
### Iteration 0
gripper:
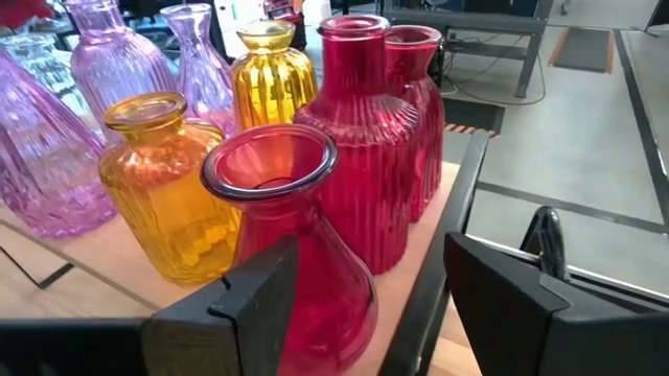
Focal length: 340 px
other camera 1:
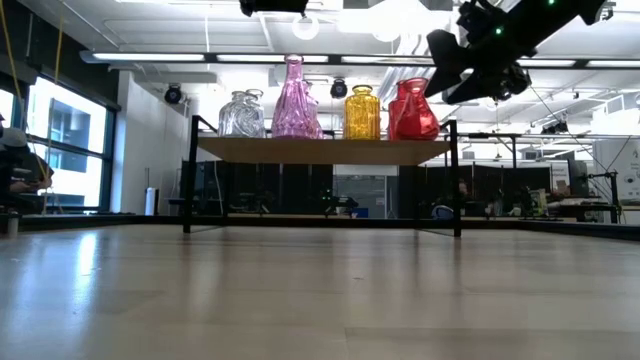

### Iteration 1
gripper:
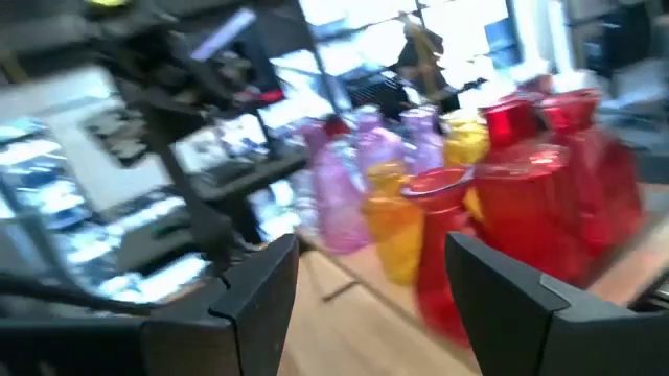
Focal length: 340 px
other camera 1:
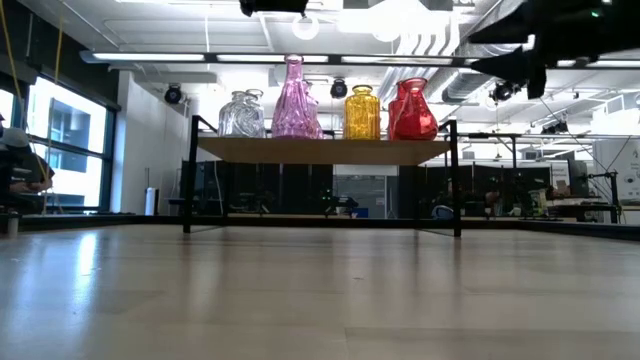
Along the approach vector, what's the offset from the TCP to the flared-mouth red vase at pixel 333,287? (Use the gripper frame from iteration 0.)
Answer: 0.6 cm.
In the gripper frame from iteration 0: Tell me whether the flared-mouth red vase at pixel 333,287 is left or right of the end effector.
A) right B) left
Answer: B
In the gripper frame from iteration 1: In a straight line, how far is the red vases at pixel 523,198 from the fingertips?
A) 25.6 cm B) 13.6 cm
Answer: B
